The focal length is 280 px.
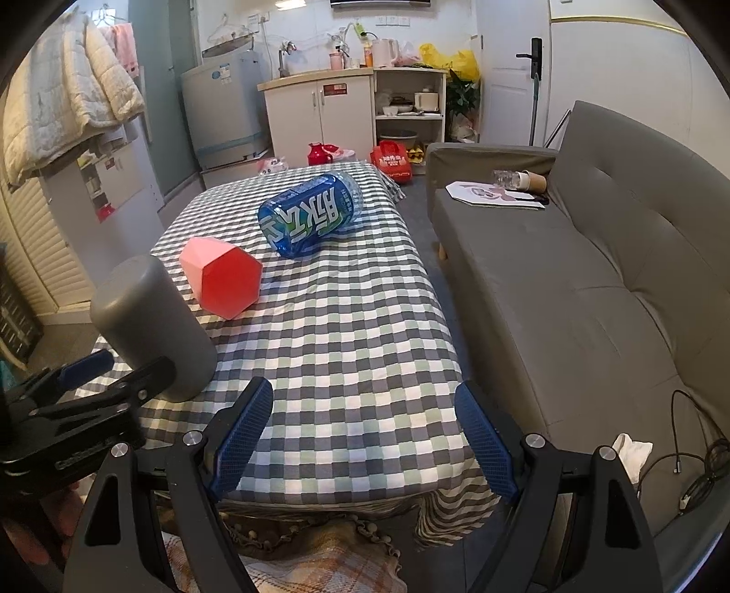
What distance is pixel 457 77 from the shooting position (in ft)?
4.536

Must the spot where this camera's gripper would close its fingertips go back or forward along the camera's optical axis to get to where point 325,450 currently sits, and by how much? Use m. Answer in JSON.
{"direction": "forward", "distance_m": 0.028}

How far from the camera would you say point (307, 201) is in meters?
0.273

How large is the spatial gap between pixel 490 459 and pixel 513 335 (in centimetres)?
45.8

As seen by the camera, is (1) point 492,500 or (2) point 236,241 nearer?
(1) point 492,500

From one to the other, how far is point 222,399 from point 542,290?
0.620 m

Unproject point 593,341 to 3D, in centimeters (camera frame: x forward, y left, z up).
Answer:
(42.7, -46.2, -7.2)

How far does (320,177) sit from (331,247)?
0.283ft

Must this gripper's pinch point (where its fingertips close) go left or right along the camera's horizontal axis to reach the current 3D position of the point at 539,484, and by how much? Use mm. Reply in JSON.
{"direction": "right", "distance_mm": 45}

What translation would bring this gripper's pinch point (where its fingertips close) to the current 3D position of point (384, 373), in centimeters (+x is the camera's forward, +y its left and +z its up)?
(6.4, -1.3, -1.1)

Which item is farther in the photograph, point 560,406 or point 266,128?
point 266,128

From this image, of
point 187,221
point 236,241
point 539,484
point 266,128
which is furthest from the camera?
point 266,128

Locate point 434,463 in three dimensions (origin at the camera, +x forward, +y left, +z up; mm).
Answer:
(147, -42, -95)

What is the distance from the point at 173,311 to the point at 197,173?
2.091 m

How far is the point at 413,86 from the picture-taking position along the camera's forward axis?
5.105 ft

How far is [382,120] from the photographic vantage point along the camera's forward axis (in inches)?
66.69

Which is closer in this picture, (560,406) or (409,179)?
(560,406)

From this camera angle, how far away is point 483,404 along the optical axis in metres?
0.091

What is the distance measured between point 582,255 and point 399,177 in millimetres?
1316

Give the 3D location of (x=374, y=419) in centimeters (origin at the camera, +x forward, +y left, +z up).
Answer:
(17.2, -0.6, -7.4)

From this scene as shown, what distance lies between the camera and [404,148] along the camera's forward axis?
1.636 metres

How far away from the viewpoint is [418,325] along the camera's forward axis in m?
0.219

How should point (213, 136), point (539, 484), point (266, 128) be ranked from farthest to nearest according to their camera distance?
1. point (266, 128)
2. point (213, 136)
3. point (539, 484)

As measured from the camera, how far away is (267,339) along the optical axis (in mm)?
224

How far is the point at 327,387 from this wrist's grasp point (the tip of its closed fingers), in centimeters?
7.1

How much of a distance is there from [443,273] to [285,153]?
1428mm

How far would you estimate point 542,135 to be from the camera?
38.63 inches
